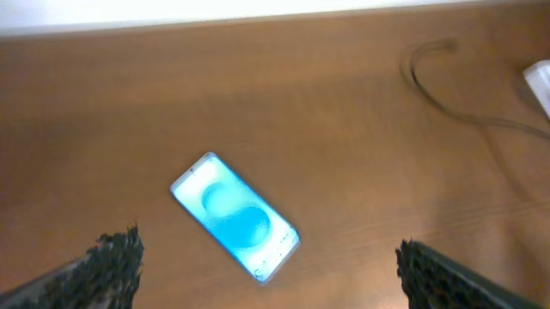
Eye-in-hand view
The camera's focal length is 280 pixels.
Operator: Relative to my gripper, is the phone at (239, 219) on the left or the right?
[A] left
[B] right
Robot: A
Operator: How far must the end effector move forward until its tips are level with the phone at (239, 219)?
[A] 21 cm
[B] 12 cm
Robot: A
